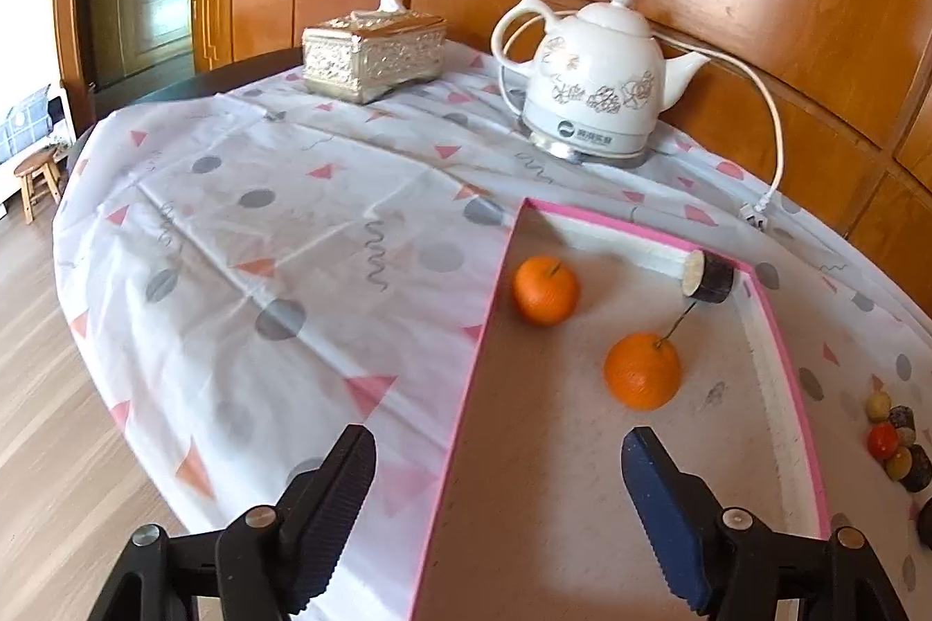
With pixel rows counted downward from the top edge, which has the larger row number, the large round orange located at (544, 286) or the white kettle?
Answer: the large round orange
Answer true or false: the large round orange located at (544, 286) would be the longer one if set beside the silver tissue box located at (360, 55).
Answer: false
Suppose the silver tissue box located at (360, 55) exactly fills one box and the large round orange located at (544, 286) exactly fills another. Which box holds the large round orange located at (544, 286), the bigger box or the smaller box?
Answer: the smaller box
If they were matching objects, which would take up fewer pixels in this wrist-camera shot, the white kettle or the large round orange located at (544, 286)?
Answer: the white kettle
Considering only the white kettle and the large round orange located at (544, 286), is the white kettle in the foreground or the background?
Answer: the background
